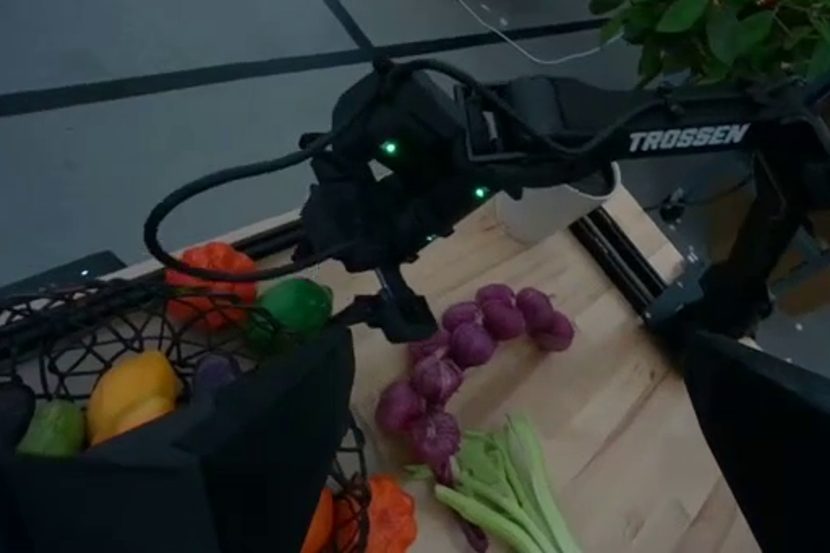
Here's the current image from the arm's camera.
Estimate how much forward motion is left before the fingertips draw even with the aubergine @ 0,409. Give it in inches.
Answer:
Roughly 7.6 in.
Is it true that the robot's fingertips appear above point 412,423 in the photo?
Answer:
Yes.
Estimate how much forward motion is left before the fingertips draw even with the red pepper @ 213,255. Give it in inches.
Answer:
Roughly 13.8 in.
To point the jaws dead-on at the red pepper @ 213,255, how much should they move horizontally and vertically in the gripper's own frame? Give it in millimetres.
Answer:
You'd move 252 mm to the left and 97 mm down.
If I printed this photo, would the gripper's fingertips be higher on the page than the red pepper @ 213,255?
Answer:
No.
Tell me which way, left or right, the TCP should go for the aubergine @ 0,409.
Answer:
Left, no doubt.
